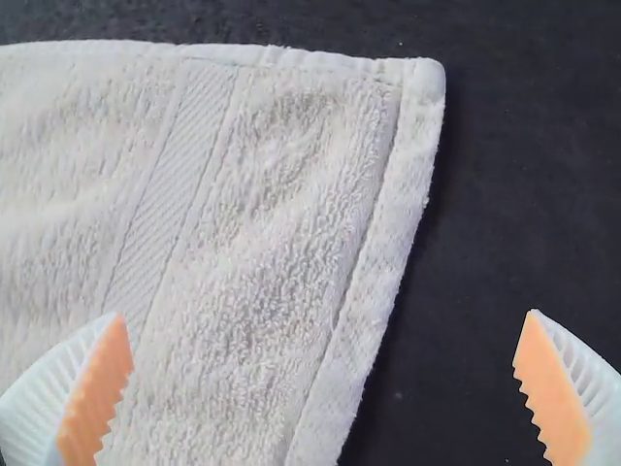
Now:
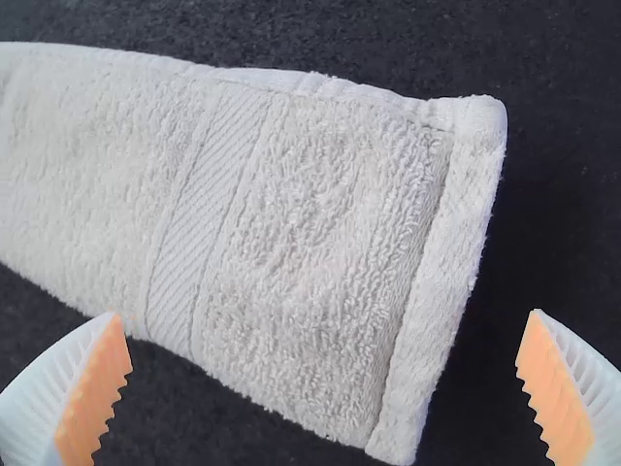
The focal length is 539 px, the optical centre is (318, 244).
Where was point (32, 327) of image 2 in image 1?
out of view
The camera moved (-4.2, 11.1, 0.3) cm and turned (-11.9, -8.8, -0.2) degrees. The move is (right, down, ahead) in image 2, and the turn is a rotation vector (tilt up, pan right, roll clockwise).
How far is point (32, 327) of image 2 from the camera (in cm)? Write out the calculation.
Match in image 1: out of view, so can't triangulate
Depth by eye ≈ 21.7 cm
